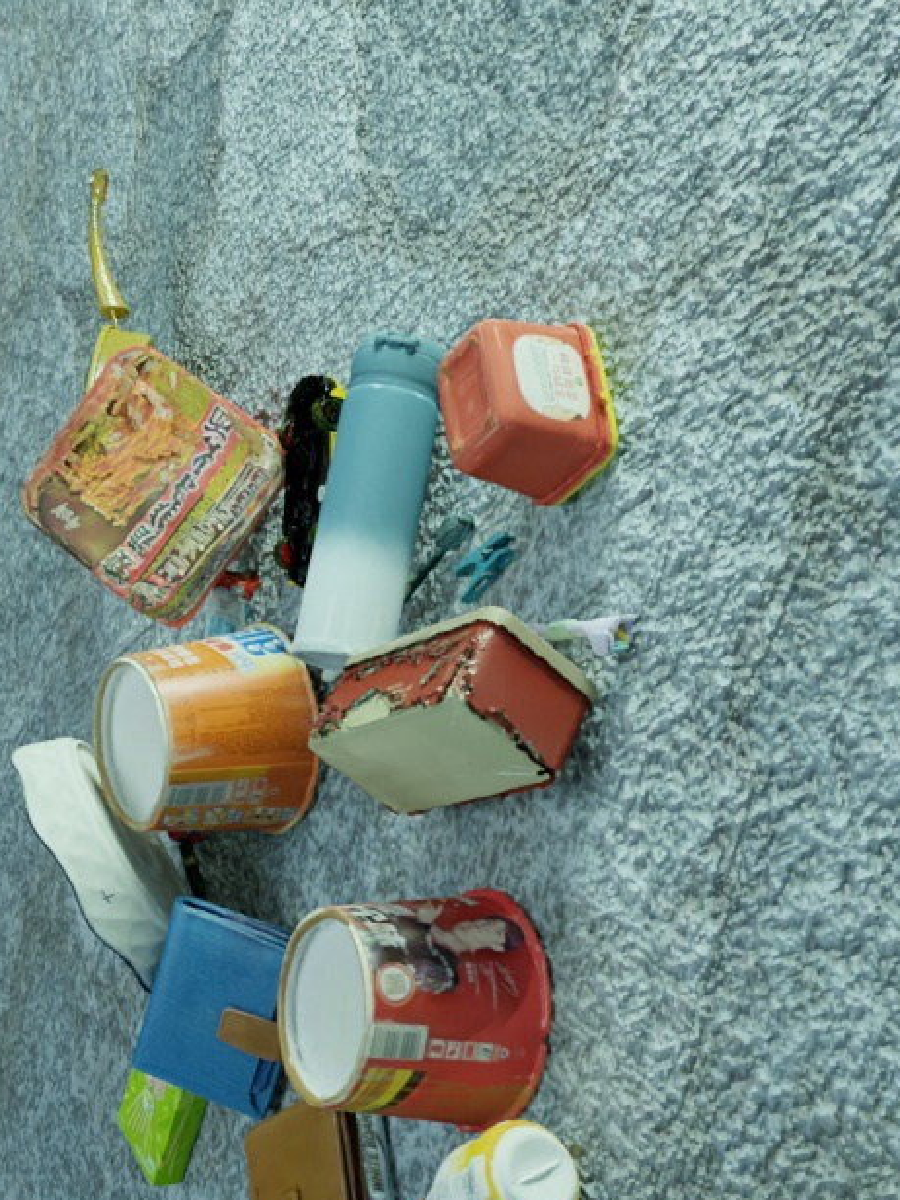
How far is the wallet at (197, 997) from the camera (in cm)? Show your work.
Edge pixels: (259, 919), (211, 1102)
Physical size: about 12.9 cm
Size in pixels = sqrt((259 - 211)^2 + (1102 - 919)^2) = 189 px
Focal length: about 1790 px
Depth = focal length * physical size / size in pixels = 1790 * 12.9 / 189 = 122.2 cm
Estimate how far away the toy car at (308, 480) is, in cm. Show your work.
Edge pixels: (328, 376), (288, 578)
Physical size: about 14.3 cm
Size in pixels = sqrt((328 - 288)^2 + (578 - 376)^2) = 206 px
Depth = focal length * physical size / size in pixels = 1790 * 14.3 / 206 = 124.3 cm
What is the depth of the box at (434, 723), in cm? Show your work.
Edge pixels: (323, 761), (581, 669)
Physical size: about 15.3 cm
Size in pixels = sqrt((581 - 323)^2 + (761 - 669)^2) = 274 px
Depth = focal length * physical size / size in pixels = 1790 * 15.3 / 274 = 100.0 cm
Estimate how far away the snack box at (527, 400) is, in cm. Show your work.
Edge pixels: (540, 324), (540, 506)
Physical size: about 10.1 cm
Size in pixels = 506 - 324 = 182 px
Depth = focal length * physical size / size in pixels = 1790 * 10.1 / 182 = 99.3 cm
